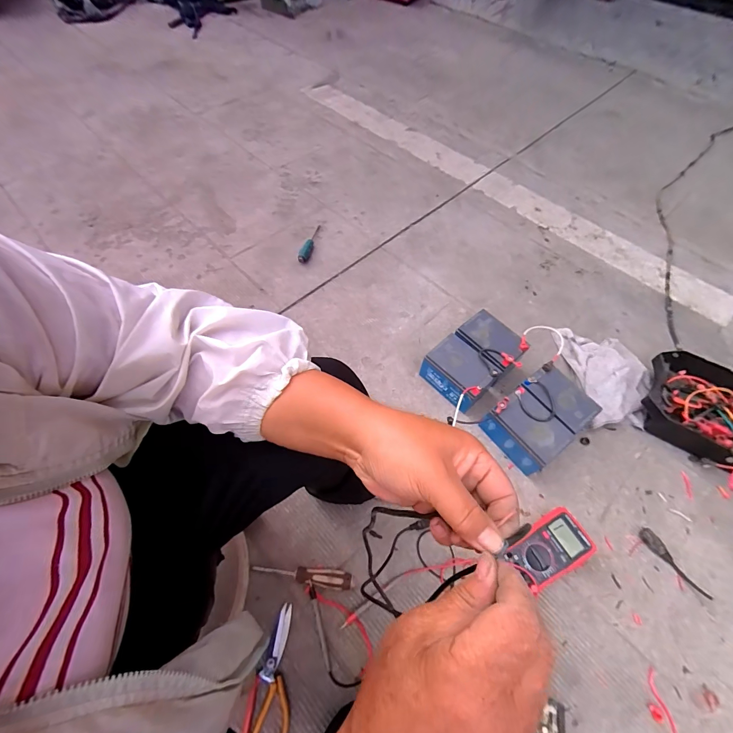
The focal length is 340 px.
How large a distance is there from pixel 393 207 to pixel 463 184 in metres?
0.303

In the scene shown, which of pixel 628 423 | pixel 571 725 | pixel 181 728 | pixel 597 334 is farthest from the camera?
pixel 597 334

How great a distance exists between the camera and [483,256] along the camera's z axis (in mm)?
1087

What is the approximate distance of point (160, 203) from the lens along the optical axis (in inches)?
45.13

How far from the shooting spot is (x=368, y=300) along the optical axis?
3.222ft

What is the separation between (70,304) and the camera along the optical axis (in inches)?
8.66

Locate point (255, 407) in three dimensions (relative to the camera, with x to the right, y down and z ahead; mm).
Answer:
(-88, 33, 273)

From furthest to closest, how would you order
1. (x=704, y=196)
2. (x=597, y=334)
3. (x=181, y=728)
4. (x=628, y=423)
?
(x=704, y=196) > (x=597, y=334) > (x=628, y=423) > (x=181, y=728)

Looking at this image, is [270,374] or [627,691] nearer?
[270,374]

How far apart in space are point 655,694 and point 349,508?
1.964 feet

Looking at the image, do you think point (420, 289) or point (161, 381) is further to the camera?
point (420, 289)

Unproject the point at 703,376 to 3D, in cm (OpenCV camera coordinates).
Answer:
(79.4, 2.4, 81.1)

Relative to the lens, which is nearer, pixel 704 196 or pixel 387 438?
pixel 387 438

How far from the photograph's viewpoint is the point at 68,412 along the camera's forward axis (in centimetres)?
22.0

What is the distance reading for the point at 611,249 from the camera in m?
1.126

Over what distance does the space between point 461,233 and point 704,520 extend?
95.3 cm

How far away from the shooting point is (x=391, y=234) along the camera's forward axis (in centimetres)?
111.5

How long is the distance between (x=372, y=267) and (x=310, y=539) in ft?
2.502

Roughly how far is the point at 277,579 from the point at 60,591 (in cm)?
52.7

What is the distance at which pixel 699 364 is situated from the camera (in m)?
0.820

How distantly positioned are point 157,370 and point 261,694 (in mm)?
615

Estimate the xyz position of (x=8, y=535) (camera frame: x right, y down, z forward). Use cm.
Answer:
(-19.1, 9.0, 18.4)

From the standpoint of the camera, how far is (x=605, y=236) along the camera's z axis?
116.1 centimetres
